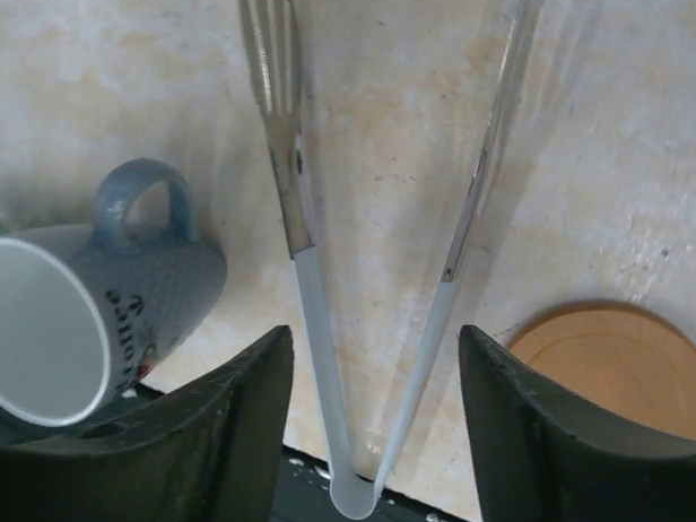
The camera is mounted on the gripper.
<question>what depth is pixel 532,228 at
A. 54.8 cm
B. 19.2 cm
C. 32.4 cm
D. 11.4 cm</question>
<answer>B</answer>
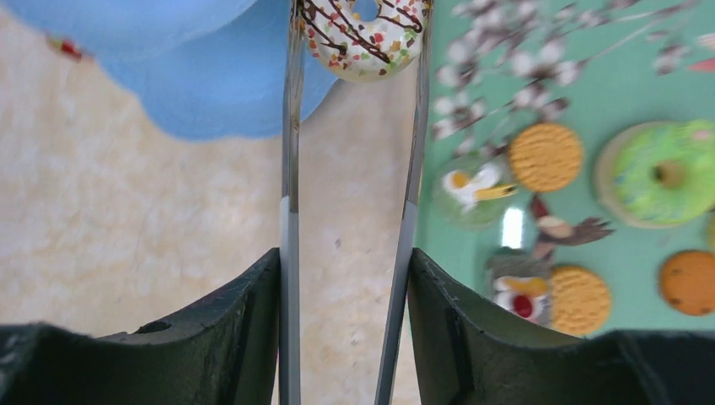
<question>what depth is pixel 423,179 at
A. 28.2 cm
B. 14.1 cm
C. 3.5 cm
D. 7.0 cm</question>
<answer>A</answer>
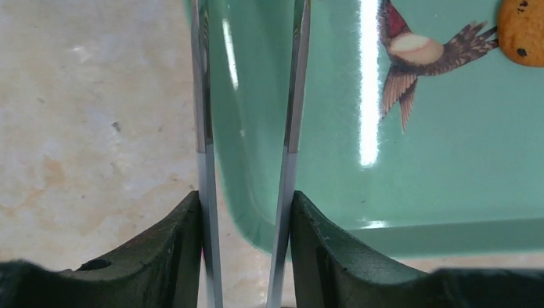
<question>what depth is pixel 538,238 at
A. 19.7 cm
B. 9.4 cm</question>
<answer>A</answer>
